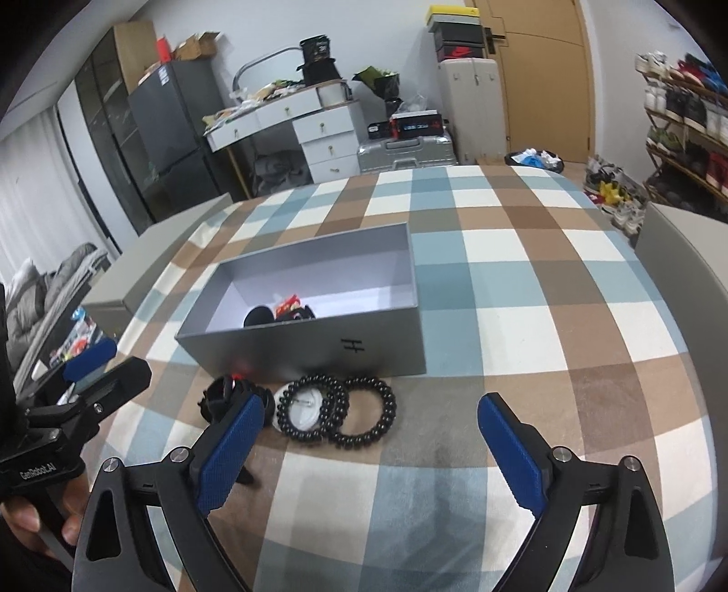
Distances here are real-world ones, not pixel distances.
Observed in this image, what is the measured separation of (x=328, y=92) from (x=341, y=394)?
64.84 inches

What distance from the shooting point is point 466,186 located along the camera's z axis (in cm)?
38.9

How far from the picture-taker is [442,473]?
0.455 ft

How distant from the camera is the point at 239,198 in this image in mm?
1775

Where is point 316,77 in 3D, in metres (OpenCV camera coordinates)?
(-0.312, -1.327, 1.118)

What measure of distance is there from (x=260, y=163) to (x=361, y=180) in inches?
64.38

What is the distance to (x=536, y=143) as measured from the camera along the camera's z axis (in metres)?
1.499

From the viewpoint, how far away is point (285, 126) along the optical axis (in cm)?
163.1

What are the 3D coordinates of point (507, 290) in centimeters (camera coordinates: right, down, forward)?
(11.7, -2.3, 22.4)

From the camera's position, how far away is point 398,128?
3.614 feet

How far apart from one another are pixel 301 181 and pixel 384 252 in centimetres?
175.0

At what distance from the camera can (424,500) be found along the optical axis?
0.130m

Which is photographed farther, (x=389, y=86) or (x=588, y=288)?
(x=389, y=86)

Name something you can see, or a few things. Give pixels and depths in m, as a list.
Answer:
- grey open box [319,346]: 0.168 m

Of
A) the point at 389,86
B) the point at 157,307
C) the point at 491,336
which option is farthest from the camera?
the point at 389,86

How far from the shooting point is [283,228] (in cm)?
41.7

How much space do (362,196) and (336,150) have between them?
125.8cm

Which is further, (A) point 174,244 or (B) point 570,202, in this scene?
(A) point 174,244
